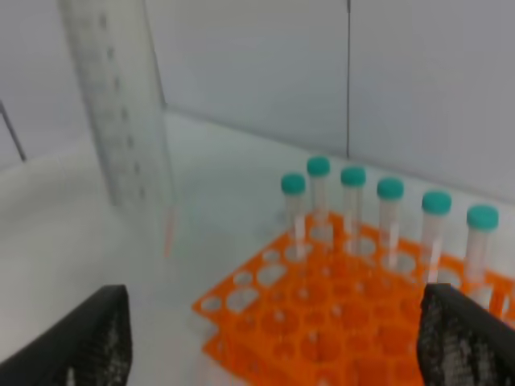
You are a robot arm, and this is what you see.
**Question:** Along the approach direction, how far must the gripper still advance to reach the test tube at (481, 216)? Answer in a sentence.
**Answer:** Along the gripper's pointing direction, the test tube at (481, 216) lies ahead of the fingertips by 22.3 cm.

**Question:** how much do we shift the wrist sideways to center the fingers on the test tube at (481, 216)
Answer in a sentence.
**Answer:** With respect to the gripper tips, the lateral displacement of the test tube at (481, 216) is 16.0 cm right.

